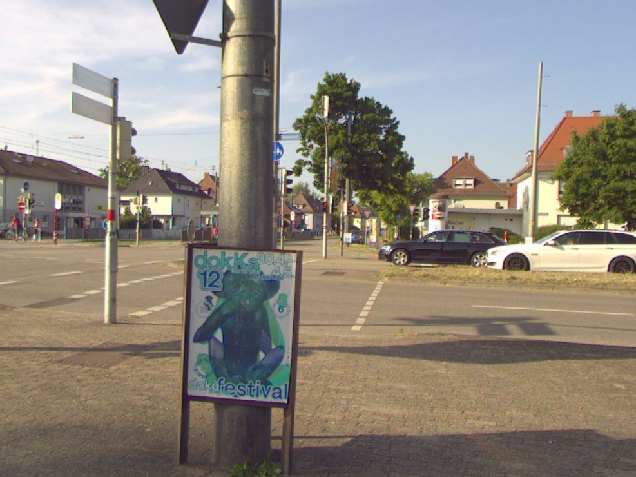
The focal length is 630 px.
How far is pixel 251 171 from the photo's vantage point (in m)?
3.66

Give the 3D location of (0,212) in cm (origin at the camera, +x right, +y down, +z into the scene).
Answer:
(-3503, -278, 6644)

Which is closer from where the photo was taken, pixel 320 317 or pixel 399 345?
pixel 399 345

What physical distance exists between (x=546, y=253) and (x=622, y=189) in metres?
22.8

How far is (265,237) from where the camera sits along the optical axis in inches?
150

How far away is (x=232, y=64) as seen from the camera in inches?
145

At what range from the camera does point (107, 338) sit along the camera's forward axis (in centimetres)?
739

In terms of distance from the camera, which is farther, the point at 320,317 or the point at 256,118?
the point at 320,317

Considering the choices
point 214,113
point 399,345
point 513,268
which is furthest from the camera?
point 513,268

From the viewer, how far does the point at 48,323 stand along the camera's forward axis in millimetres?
8152

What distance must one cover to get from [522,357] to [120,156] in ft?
19.2

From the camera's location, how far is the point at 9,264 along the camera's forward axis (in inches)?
655

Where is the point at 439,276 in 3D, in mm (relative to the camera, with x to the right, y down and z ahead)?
(3002, 918, 16383)

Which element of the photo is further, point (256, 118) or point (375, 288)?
point (375, 288)

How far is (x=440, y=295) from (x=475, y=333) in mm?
4638

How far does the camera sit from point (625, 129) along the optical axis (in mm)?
41991

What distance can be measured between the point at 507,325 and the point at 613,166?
3551cm

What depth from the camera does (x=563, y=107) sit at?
196ft

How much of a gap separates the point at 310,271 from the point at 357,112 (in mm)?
37241

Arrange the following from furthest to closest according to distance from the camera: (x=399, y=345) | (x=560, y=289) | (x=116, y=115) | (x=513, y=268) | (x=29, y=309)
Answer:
(x=513, y=268) → (x=560, y=289) → (x=29, y=309) → (x=116, y=115) → (x=399, y=345)

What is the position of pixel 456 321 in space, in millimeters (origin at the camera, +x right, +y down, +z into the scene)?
(2118, 1243, 10194)

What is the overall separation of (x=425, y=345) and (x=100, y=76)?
18.0 feet

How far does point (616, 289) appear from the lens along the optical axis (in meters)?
15.4
